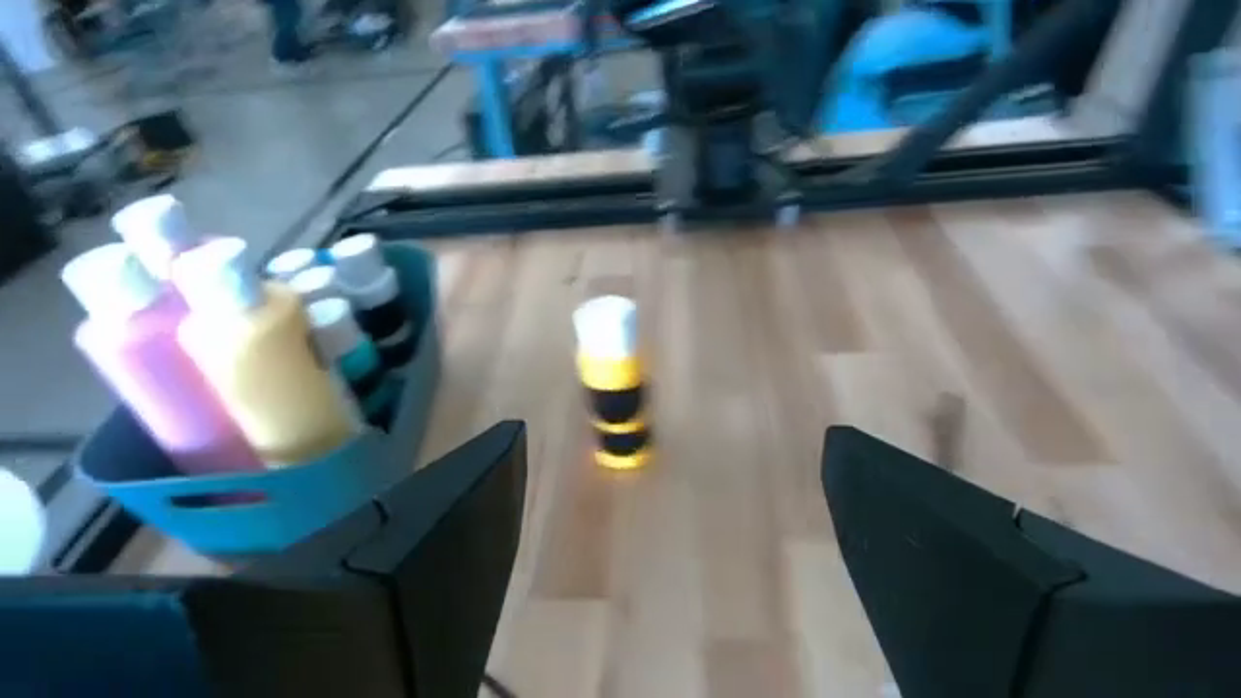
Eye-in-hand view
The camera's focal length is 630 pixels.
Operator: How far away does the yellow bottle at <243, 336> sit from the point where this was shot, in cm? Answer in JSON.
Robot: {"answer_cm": 25.9}
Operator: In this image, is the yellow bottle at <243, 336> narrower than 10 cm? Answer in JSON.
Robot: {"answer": true}
